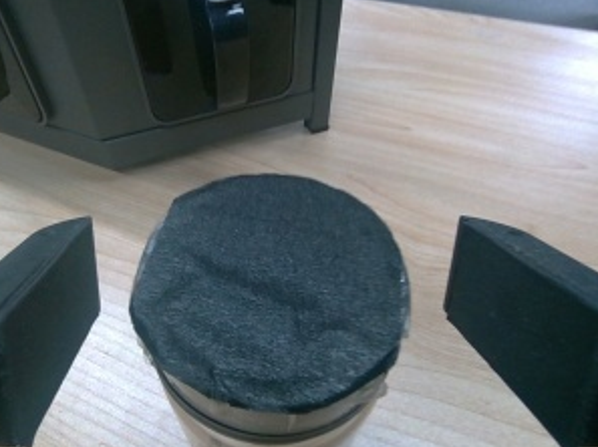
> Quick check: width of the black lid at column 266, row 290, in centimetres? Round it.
7
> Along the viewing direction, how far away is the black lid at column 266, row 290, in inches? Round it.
4
